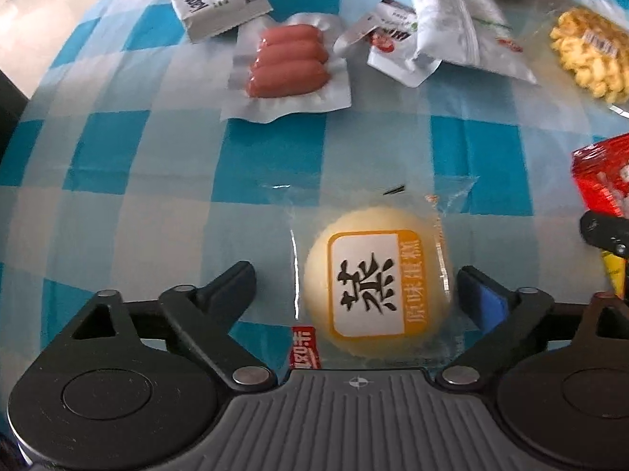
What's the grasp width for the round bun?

About 0.048 metres, judging by the image.

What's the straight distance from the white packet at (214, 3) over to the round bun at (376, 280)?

It's about 0.200 metres.

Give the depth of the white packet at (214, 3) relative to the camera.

0.196 metres.

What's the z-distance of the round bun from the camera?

0.109 metres from the camera.

